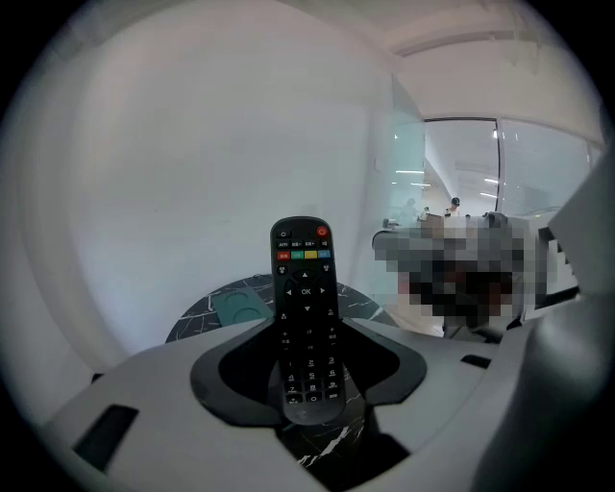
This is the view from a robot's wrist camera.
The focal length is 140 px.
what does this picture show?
a gripper's dark jaws are around a black remote control, with a round dark marbled table behind it in a white-walled room.
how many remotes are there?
just one
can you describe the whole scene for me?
it's a fisheye view of a bright indoor space with plain white walls and glass panels off to the right. in front, a black remote stands upright between the gripper's jaws, and behind it is a round black table with white veins and a green item on it. part of the right side is pixelated, and there are people in the background beyond the glass.
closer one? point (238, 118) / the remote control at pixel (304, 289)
the remote control at pixel (304, 289)
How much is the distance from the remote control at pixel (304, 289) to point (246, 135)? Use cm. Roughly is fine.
approx. 65 cm
